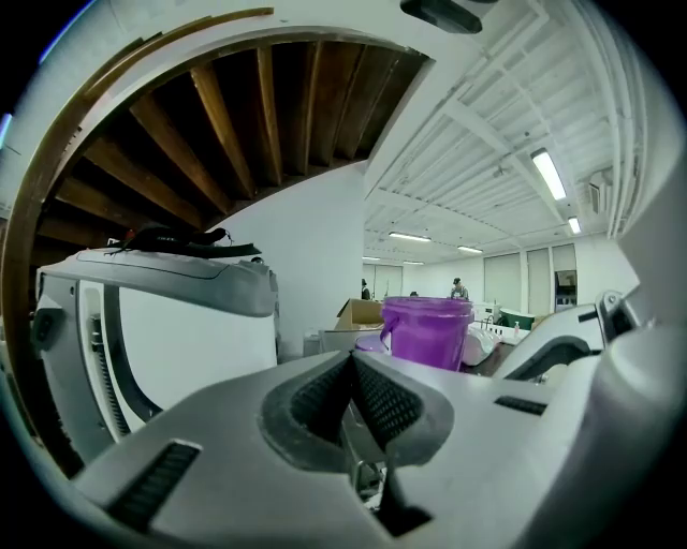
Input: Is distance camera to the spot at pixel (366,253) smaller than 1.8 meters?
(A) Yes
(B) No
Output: B
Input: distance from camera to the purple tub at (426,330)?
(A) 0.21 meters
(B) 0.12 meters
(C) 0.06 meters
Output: A
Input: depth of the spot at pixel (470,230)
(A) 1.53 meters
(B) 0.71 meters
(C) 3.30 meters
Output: C
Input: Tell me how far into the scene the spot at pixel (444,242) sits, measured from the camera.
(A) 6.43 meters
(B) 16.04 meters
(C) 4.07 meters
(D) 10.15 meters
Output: C
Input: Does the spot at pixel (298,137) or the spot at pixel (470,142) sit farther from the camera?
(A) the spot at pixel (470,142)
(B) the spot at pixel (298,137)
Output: A
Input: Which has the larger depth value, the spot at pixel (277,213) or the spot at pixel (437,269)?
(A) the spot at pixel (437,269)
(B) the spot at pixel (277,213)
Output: A
